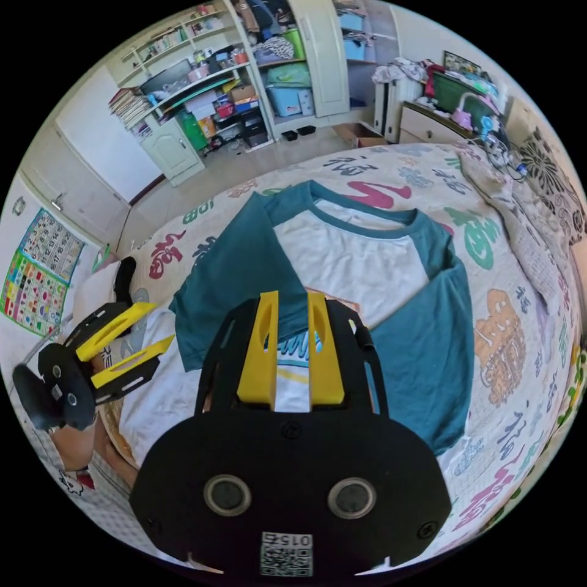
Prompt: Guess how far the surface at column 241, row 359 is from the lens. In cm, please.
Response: 7.1

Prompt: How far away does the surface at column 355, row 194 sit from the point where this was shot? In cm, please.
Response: 25.8

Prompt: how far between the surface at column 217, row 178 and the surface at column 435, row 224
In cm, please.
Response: 151.9

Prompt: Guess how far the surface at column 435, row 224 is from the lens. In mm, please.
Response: 200

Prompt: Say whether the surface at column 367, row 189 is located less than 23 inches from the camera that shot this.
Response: Yes

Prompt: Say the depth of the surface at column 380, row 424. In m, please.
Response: 0.044

